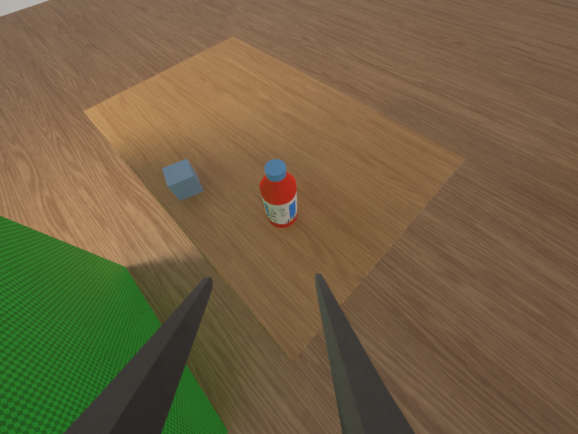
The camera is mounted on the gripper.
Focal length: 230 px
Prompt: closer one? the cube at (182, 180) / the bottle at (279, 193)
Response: bottle

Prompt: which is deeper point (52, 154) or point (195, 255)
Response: point (52, 154)

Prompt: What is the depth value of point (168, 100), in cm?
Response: 61.7

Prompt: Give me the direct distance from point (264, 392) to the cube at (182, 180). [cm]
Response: 83.0

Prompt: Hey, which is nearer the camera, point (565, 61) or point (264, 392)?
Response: point (264, 392)

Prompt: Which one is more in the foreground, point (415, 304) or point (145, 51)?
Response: point (415, 304)

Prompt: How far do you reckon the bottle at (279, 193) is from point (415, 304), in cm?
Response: 91.4

